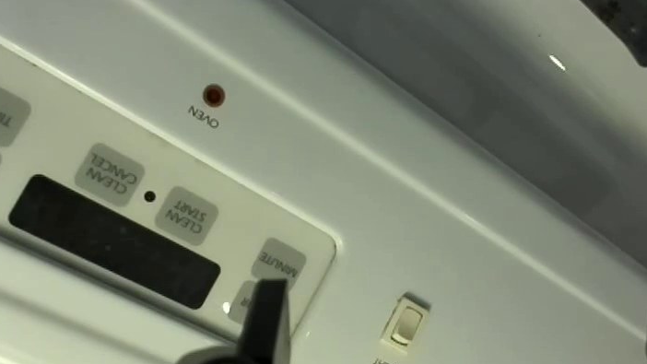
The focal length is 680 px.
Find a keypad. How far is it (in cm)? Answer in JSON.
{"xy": [54, 90], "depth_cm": 21.5}
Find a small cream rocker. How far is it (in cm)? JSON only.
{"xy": [405, 323], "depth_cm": 28.2}
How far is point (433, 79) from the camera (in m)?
0.380
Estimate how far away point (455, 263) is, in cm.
29.0
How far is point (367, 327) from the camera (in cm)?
27.5
